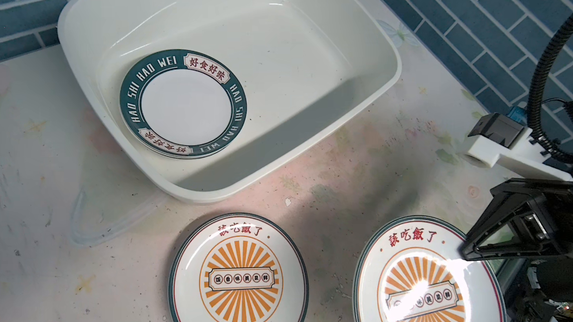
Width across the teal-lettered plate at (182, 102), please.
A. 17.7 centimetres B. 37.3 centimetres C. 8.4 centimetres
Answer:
A.
